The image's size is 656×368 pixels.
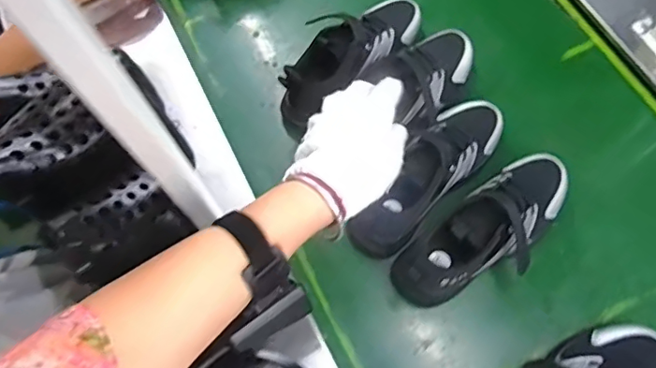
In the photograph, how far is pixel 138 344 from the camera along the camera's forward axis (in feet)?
1.054

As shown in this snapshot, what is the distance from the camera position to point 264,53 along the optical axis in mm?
837

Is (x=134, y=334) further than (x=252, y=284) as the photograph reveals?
No

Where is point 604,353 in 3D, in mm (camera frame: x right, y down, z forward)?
(305, 187, 590)

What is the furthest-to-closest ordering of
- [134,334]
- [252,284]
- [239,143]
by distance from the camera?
1. [239,143]
2. [252,284]
3. [134,334]

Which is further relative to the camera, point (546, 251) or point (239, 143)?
point (239, 143)

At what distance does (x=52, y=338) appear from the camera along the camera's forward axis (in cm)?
30.3

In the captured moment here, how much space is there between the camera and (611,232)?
0.695 meters

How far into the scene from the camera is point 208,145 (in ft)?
2.489

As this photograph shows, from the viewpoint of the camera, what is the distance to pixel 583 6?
823 mm

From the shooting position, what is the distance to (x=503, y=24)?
0.838 meters

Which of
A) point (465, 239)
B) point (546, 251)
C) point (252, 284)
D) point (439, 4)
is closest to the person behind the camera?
point (252, 284)

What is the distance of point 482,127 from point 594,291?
24.9 centimetres

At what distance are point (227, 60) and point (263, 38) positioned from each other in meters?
0.067

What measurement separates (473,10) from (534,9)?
0.306ft

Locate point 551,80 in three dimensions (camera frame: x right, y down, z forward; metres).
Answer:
(0.338, -0.157, 0.806)

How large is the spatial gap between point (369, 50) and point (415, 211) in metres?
0.237

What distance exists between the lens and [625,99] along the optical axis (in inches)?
30.72

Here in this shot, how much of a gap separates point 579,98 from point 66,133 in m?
0.687

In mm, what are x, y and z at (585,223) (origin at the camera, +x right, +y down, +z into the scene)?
(339, 52, 701)

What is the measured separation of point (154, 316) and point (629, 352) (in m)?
0.518

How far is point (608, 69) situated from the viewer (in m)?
0.794

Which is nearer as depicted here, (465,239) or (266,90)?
(465,239)
